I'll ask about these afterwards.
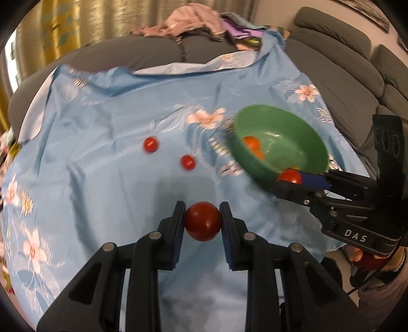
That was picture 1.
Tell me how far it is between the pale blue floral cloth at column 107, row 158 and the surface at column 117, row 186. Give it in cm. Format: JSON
{"value_cm": 6.9}
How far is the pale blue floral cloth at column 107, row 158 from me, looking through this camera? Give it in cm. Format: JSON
{"value_cm": 26.7}
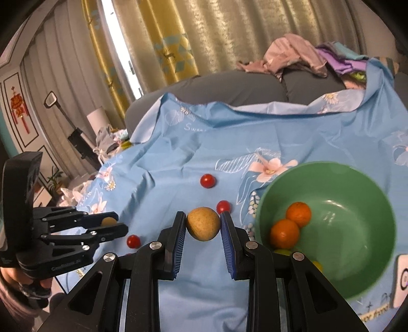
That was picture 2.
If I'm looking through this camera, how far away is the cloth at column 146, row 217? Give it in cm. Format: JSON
{"value_cm": 32.5}
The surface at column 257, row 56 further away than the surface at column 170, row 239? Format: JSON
{"value": true}
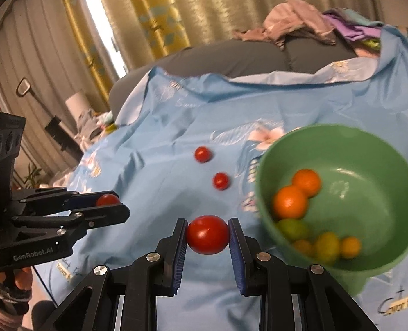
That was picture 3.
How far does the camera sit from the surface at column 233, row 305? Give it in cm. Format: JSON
{"value_cm": 13.1}
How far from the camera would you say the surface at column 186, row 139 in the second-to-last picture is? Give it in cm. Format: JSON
{"value_cm": 53.4}
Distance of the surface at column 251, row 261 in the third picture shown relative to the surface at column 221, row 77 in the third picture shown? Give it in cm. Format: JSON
{"value_cm": 57.0}
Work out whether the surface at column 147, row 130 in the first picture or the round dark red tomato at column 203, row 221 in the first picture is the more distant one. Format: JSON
{"value": "surface at column 147, row 130 in the first picture"}
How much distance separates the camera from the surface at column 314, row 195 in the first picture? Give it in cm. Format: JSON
{"value_cm": 11.0}
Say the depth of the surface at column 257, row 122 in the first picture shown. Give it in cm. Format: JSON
{"value_cm": 33.3}
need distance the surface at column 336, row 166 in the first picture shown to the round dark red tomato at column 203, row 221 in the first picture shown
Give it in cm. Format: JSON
{"value_cm": 44.0}
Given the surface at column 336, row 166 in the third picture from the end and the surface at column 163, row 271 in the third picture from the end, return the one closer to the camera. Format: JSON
{"value": "surface at column 163, row 271 in the third picture from the end"}
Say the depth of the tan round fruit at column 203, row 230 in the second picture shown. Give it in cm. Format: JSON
{"value_cm": 10.5}
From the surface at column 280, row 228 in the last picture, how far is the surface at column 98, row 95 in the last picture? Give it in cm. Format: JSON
{"value_cm": 146.2}
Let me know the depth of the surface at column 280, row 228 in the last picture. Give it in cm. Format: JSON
{"value_cm": 16.9}
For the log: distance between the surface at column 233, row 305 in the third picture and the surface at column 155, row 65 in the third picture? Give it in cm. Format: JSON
{"value_cm": 76.0}
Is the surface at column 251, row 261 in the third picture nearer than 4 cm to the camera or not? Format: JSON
{"value": false}
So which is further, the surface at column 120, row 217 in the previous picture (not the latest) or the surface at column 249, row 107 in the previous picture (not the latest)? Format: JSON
{"value": "surface at column 249, row 107 in the previous picture (not the latest)"}
